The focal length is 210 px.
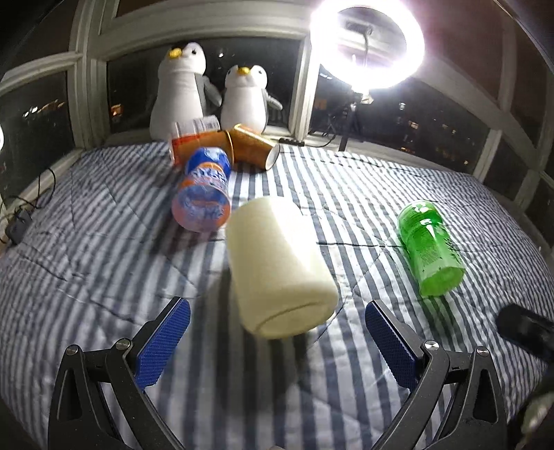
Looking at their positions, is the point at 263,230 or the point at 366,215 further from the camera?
the point at 366,215

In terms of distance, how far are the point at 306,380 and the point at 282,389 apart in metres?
0.019

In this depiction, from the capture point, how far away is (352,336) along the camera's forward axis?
0.163 m

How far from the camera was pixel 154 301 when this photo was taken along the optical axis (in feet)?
0.537

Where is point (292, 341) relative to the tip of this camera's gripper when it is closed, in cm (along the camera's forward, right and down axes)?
(2.6, 1.2, 5.0)

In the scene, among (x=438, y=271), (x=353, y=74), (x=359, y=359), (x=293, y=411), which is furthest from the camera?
(x=353, y=74)

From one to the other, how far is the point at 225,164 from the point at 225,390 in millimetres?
258

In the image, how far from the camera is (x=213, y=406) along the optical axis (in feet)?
0.355

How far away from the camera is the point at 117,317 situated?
14.1 centimetres

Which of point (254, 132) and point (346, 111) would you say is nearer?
point (254, 132)

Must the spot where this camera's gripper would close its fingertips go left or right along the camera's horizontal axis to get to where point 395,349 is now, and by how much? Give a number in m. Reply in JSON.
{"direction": "right", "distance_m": 0.052}

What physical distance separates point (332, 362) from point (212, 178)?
0.212m

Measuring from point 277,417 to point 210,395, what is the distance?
0.050 metres

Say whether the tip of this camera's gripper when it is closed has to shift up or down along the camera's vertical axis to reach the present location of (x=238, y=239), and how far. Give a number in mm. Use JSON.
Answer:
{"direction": "up", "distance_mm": 32}

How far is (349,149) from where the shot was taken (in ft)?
1.846

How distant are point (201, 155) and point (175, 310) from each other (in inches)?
8.74

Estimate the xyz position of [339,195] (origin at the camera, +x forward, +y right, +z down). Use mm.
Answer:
(337, 100, -66)

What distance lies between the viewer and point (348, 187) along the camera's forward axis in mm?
364

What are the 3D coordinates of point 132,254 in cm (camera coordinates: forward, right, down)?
(19.7, -16.2, 2.1)

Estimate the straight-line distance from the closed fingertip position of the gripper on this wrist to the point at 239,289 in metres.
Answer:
0.026

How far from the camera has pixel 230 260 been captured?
0.158 m

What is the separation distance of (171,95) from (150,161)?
7.07 inches

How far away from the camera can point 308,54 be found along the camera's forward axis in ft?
1.329

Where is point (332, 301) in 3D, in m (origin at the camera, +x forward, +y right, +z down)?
(0.129, 0.035, 0.042)

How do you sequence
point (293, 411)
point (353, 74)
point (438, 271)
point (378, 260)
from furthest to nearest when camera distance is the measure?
1. point (353, 74)
2. point (378, 260)
3. point (438, 271)
4. point (293, 411)

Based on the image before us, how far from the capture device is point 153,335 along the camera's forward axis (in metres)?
0.072

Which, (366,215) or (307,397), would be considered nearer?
(307,397)
